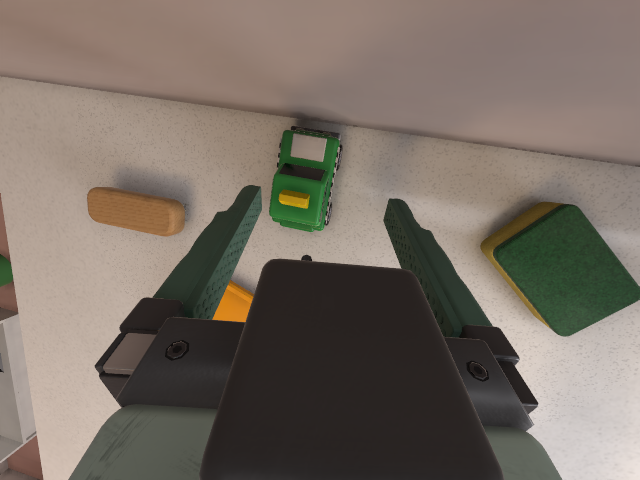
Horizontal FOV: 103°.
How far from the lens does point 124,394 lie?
48 millimetres

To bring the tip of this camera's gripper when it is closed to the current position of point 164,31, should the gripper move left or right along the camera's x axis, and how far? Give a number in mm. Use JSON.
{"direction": "left", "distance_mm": 69}

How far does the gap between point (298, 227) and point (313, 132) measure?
80 millimetres

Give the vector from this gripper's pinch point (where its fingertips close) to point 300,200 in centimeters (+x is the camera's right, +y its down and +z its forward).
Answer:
(-1.7, -0.6, 2.4)

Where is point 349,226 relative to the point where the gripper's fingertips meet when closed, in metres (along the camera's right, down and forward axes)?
(0.026, 0.010, 0.082)

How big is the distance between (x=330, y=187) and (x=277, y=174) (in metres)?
0.045

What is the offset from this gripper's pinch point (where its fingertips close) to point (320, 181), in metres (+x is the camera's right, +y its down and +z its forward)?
(-0.002, -0.021, 0.029)

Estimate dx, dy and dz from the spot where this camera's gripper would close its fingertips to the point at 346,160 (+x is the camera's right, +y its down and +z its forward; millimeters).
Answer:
(22, -50, 68)

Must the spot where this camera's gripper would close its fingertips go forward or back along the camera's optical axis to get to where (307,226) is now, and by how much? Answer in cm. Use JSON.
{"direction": "forward", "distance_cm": 5.4}

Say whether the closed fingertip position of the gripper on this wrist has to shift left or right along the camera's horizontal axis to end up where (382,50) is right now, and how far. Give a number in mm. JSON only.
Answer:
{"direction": "right", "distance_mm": 20}

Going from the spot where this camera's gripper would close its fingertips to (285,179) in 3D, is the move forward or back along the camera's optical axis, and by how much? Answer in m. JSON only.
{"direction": "forward", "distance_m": 0.031}

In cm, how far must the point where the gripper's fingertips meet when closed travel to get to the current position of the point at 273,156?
10.8

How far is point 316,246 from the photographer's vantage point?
25.9cm

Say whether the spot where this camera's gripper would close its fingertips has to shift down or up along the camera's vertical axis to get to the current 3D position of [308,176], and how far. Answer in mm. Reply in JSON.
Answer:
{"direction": "up", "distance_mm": 26}

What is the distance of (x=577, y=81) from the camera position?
0.305 ft

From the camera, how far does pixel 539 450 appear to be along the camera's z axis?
46mm

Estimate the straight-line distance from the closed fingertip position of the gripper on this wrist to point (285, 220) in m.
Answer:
0.066

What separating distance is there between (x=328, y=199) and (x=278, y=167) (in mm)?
50

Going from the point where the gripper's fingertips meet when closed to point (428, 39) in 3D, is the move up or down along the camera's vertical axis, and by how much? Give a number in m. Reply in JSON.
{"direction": "up", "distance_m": 0.041}

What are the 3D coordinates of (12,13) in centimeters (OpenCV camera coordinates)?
(-13.9, -10.2, 11.5)
